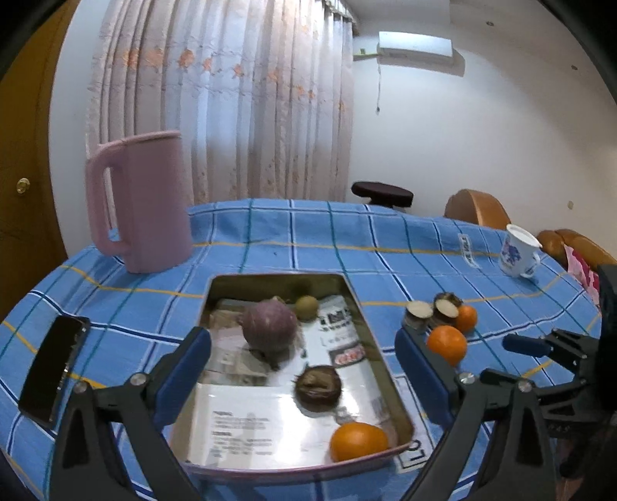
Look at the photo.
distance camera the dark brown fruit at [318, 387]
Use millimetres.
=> I'd estimate 161 mm.
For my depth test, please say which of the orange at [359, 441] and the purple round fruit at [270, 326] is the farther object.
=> The purple round fruit, I'd say.
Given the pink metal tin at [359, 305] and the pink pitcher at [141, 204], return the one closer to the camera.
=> The closer one is the pink metal tin.
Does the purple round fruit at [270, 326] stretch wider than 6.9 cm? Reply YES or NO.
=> NO
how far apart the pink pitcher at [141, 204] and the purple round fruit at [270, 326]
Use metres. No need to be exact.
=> approx 0.26 m
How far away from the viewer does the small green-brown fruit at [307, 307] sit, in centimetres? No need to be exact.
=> Looks like 25 cm.
